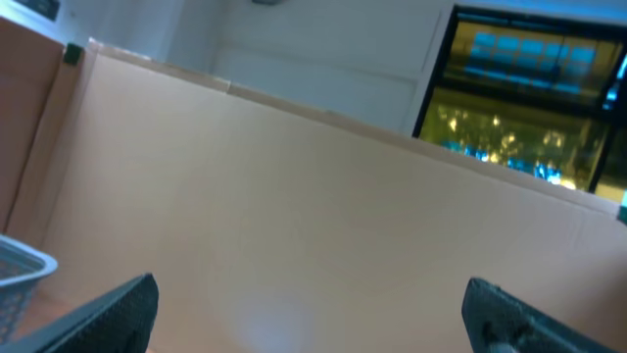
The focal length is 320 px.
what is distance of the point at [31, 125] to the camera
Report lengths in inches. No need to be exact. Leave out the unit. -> 36
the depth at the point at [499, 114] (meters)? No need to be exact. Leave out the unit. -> 2.34
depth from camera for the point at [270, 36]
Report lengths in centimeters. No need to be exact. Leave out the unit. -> 270
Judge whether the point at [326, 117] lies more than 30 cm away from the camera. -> Yes
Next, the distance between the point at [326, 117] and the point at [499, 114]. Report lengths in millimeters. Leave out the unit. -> 2063
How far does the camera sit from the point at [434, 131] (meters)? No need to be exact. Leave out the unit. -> 2.43
